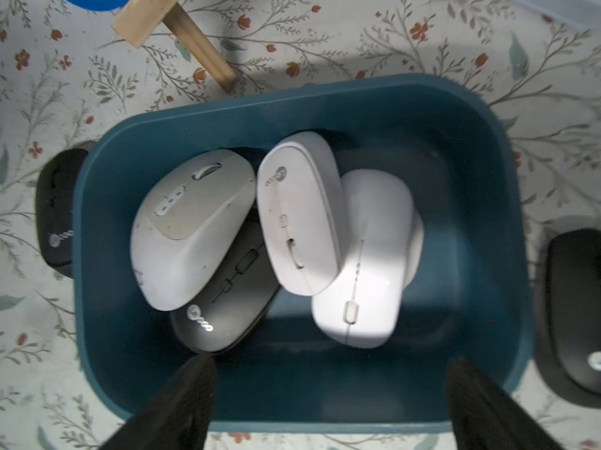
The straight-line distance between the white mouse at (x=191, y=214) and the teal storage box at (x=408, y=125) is 0.146 m.
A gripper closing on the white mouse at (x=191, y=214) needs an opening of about 0.061 m.
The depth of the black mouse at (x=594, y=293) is 0.173 m.
